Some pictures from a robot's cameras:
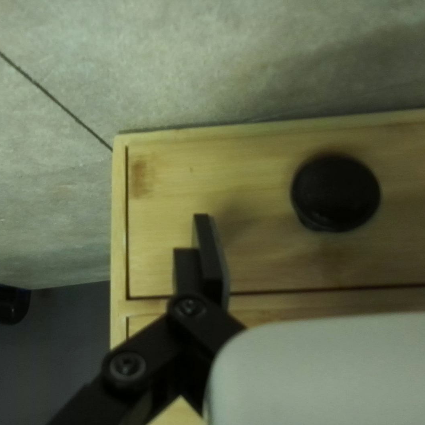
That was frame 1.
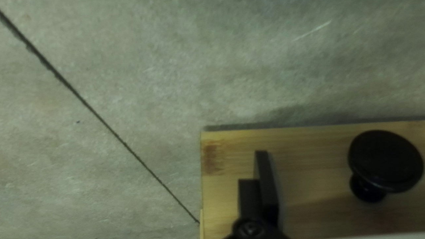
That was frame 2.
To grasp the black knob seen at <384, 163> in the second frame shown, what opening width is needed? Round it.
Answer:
3 cm
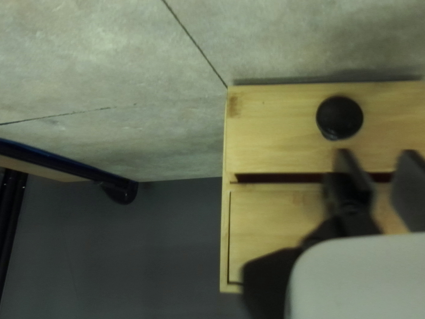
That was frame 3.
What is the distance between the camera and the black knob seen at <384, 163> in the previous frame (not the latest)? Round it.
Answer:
15 cm
